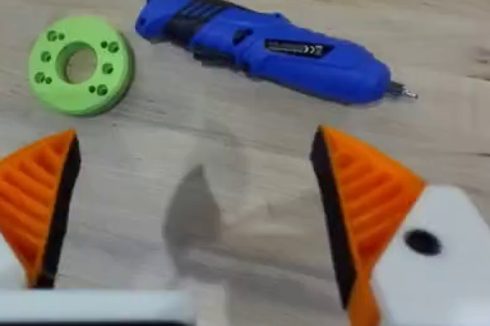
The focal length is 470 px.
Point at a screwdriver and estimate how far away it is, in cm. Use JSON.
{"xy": [264, 49], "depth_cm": 35.8}
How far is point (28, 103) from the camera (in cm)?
42.2
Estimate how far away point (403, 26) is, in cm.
38.9
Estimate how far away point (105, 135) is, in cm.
40.6
